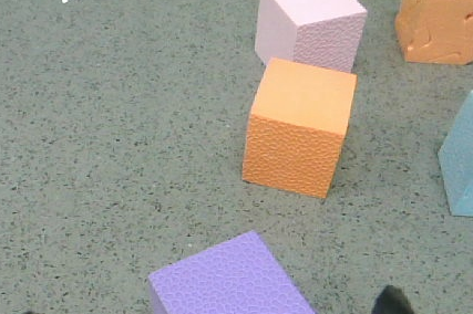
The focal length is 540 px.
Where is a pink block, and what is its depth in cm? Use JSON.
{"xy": [315, 30], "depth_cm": 39.9}
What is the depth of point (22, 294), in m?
0.314
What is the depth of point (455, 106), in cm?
43.7
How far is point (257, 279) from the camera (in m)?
0.258
